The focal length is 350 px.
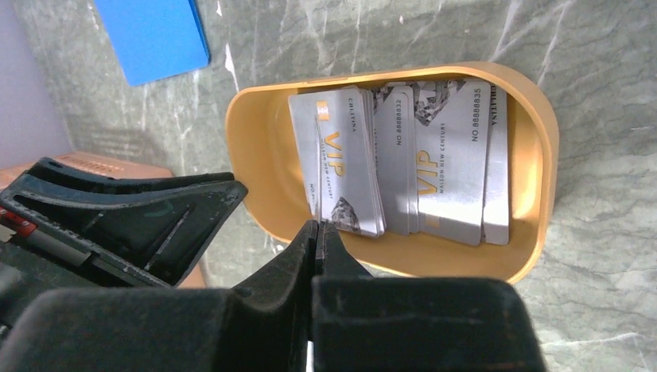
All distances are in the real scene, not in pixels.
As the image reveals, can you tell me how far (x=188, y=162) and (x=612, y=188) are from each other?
35.1 cm

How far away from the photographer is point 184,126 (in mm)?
346

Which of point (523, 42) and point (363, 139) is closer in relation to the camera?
point (523, 42)

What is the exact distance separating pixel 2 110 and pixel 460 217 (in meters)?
0.707

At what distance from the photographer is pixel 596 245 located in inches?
6.17

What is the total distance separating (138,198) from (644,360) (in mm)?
277

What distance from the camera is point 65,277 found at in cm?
17.9

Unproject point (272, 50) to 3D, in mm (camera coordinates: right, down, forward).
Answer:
(-39, -94, 239)

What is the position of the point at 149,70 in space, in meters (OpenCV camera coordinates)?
(-0.178, -0.115, 0.343)

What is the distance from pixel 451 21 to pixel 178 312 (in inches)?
6.85

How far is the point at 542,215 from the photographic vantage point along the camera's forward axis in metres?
0.126

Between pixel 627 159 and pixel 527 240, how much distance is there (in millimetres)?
51

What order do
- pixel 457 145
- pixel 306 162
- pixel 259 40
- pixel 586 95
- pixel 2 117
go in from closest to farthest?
pixel 586 95 → pixel 457 145 → pixel 306 162 → pixel 259 40 → pixel 2 117

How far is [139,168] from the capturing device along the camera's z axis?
422mm

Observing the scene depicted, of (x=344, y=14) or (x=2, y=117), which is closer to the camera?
(x=344, y=14)

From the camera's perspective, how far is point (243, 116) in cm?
23.0

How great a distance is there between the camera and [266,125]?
24.6 cm

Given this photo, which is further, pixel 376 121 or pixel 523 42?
pixel 376 121

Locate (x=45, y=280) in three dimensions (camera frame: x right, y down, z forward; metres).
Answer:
(-0.144, 0.048, 0.176)

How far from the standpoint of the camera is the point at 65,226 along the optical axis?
182 mm

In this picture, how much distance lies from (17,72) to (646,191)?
2.569 ft

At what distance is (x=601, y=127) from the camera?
14.1 centimetres

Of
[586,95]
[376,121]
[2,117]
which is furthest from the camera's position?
[2,117]
